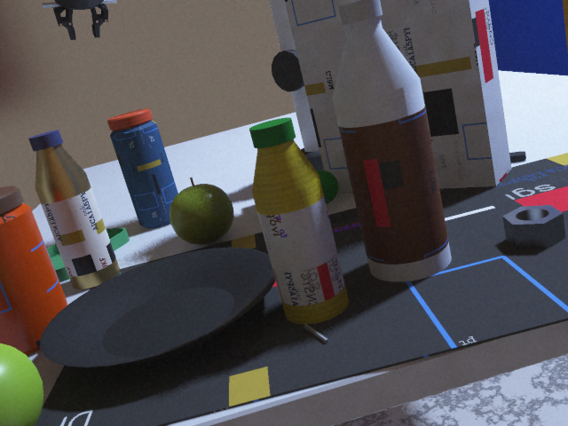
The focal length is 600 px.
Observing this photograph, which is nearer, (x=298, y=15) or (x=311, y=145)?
(x=298, y=15)

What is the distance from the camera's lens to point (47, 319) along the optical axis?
1.659 feet

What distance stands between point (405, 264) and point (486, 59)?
0.259 metres

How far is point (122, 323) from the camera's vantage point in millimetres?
505

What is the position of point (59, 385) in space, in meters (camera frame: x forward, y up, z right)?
(0.437, -0.126, -0.164)

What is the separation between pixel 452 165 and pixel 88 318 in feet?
1.273

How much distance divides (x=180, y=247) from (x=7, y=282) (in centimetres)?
22.6

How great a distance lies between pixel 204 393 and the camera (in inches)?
14.96

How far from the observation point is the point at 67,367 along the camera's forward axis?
461 millimetres

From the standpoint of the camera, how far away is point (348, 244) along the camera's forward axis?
0.561 metres

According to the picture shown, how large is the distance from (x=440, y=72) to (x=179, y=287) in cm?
33.0

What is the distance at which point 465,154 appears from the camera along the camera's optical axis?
616mm

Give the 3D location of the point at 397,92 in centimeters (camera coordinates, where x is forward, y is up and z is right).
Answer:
(41.7, 8.3, 7.9)

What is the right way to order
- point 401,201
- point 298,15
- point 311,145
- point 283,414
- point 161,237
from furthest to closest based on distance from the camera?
1. point 311,145
2. point 161,237
3. point 298,15
4. point 401,201
5. point 283,414

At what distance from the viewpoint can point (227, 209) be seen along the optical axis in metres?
0.646

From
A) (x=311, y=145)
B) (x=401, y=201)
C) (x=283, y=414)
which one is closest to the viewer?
(x=283, y=414)

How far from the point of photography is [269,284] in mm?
460

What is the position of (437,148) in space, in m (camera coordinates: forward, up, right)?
(0.631, 0.068, 0.162)

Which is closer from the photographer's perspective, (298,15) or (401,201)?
(401,201)

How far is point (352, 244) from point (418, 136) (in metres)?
0.156

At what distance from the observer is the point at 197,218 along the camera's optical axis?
629 mm

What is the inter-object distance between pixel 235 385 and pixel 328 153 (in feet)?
1.270
